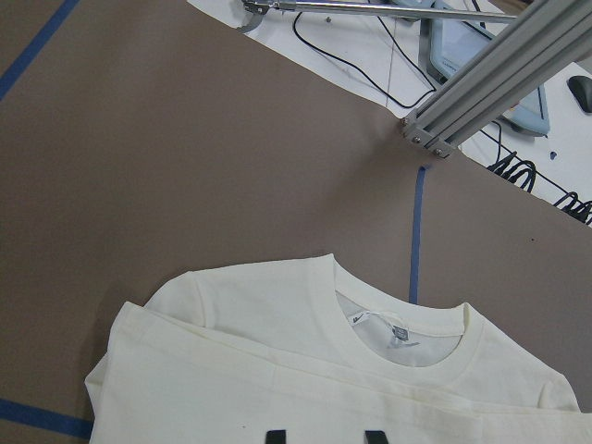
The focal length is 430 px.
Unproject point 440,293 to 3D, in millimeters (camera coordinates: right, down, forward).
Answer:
(149, 71, 445)

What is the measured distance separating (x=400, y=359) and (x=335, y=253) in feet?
0.367

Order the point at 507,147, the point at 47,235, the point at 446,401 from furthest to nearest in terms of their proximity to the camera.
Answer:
the point at 507,147, the point at 446,401, the point at 47,235

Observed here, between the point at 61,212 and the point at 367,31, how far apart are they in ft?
2.111

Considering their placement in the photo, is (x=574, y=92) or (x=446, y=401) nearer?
(x=446, y=401)

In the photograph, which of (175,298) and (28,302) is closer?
(28,302)

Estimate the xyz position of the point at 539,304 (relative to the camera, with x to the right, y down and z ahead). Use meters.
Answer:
(0.289, 0.095, 0.511)

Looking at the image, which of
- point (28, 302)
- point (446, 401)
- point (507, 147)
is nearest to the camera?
point (28, 302)

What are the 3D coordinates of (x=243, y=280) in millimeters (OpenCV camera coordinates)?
(-43, 46, 351)

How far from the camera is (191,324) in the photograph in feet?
1.042

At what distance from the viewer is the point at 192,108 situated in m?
0.399

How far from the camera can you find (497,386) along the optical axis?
428 millimetres

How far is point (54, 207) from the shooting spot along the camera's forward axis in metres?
0.309

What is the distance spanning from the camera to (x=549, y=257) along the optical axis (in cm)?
55.9

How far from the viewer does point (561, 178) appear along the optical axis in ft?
2.810

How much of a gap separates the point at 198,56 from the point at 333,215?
0.207 m

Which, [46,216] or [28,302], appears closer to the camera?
[28,302]

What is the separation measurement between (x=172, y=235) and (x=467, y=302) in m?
0.313

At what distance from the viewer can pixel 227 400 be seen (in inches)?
12.09

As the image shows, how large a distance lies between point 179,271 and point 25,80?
194 millimetres

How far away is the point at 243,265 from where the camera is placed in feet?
1.169

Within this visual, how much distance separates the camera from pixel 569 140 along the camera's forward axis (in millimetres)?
948

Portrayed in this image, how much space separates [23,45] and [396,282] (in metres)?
0.388
